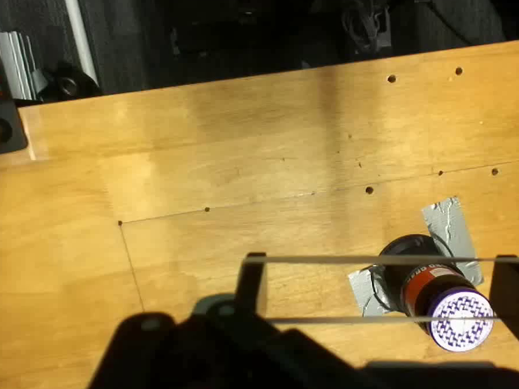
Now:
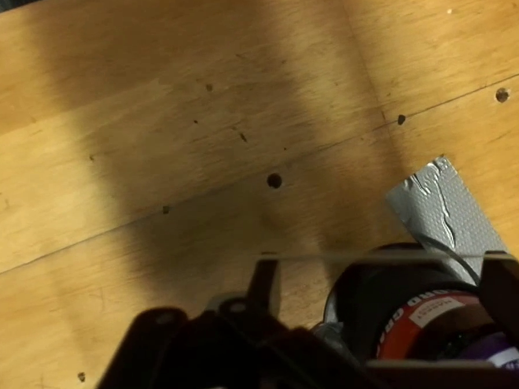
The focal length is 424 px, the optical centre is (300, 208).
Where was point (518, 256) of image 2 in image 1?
[478, 254]
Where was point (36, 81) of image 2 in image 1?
[265, 114]
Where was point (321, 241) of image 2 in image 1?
[384, 225]
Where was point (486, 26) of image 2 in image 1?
[497, 135]
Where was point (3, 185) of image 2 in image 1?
[237, 163]
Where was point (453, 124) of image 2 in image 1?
[466, 181]
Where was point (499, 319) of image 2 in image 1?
on the gripper
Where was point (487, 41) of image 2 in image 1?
[495, 143]
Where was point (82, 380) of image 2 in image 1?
hidden
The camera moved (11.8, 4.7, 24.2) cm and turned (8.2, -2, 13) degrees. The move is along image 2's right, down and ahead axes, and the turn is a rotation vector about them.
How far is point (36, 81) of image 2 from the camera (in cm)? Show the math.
In image 1: (265, 114)
Lens distortion: small
Without the rotation = (265, 114) rotated by (-8.2, 2, -13) degrees = (267, 184)
Disparity in x = 267 − 36 = 231 px
Pixels from centre = 267 − 300 = -33 px
Depth = (focal length × move right − pixels from centre × move ahead) / disparity = (424 × 11.8 − (-33) × 24.2) / 231 = (5003.2 − (-798.6)) / 231 = 5801.8 / 231 = 25.1 cm
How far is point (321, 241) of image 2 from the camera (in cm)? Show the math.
In image 1: (384, 225)
Lens distortion: small
Without the rotation = (384, 225) rotated by (-8.2, 2, -13) degrees = (409, 265)
Disparity in x = 409 − 321 = 88 px
Pixels from centre = 409 − 300 = 109 px
Depth = (focal length × move right − pixels from centre × move ahead) / disparity = (424 × 11.8 − 109 × 24.2) / 88 = (5003.2 − 2637.8) / 88 = 2365.4 / 88 = 26.9 cm
